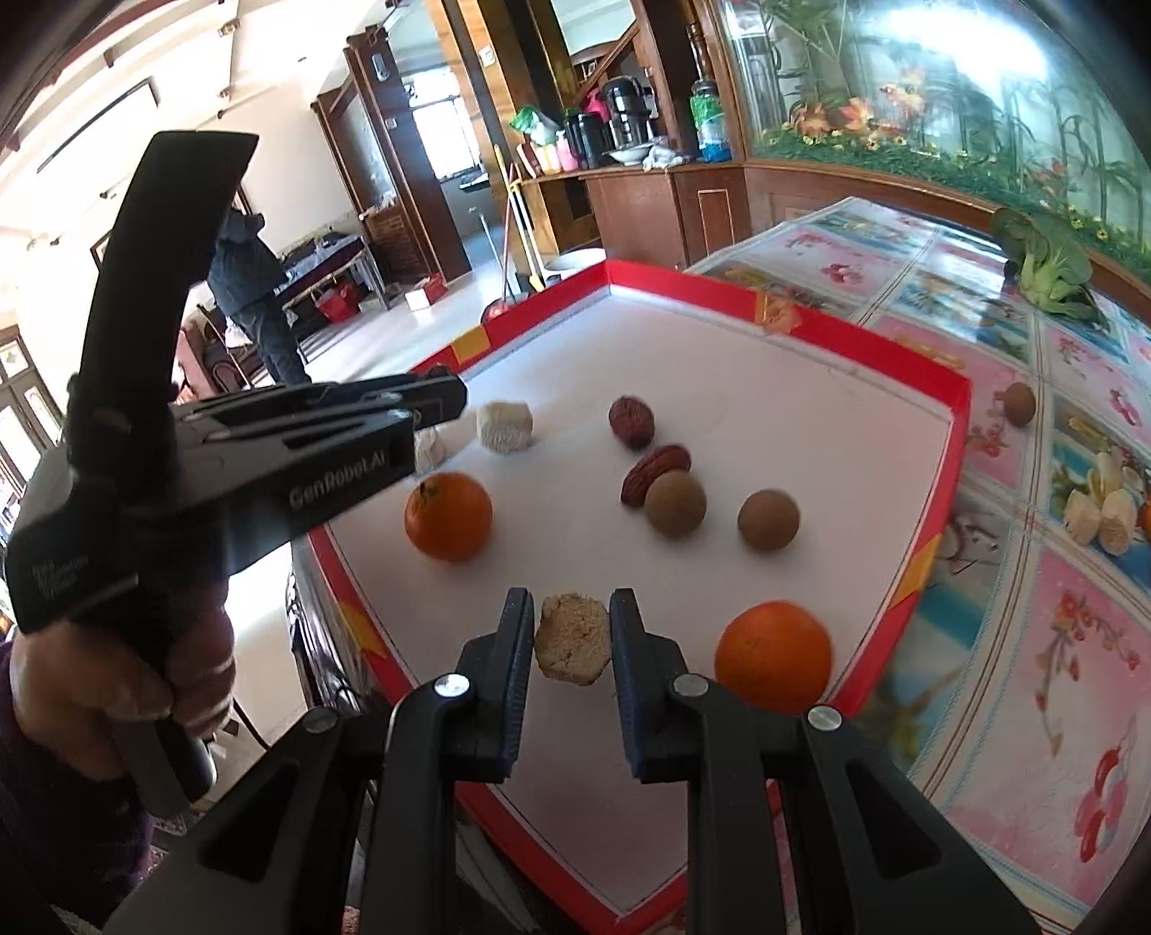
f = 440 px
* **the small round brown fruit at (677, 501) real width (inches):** 0.9
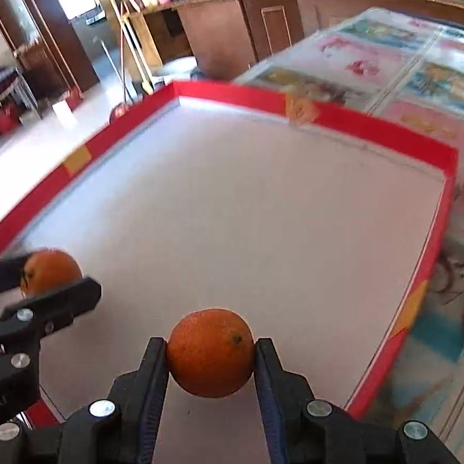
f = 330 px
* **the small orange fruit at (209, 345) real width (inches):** 1.2
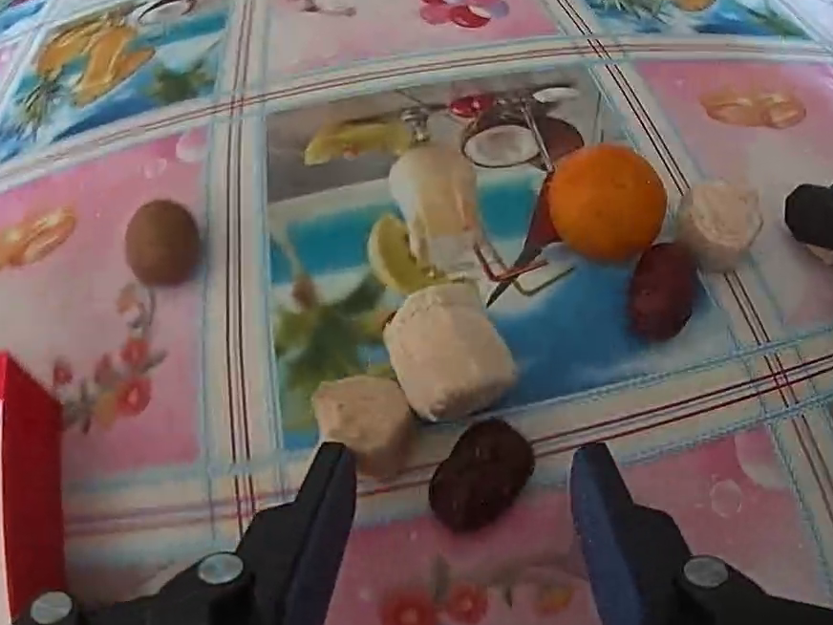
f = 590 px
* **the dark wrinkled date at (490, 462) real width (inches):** 0.7
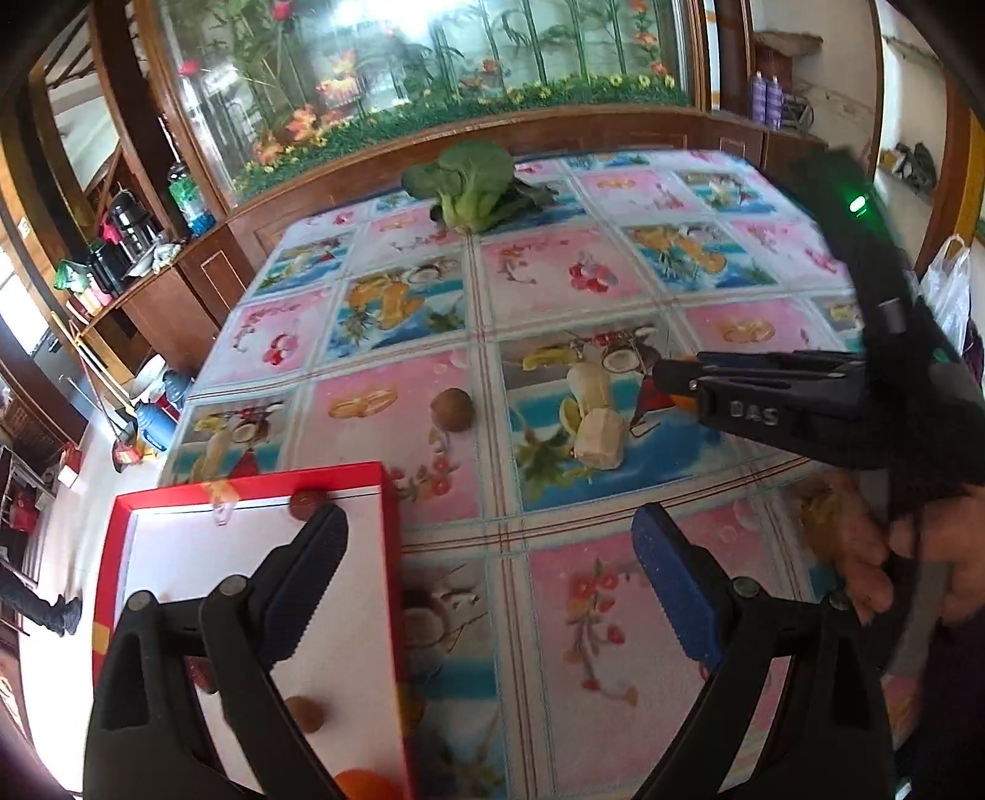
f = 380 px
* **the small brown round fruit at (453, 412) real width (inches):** 1.0
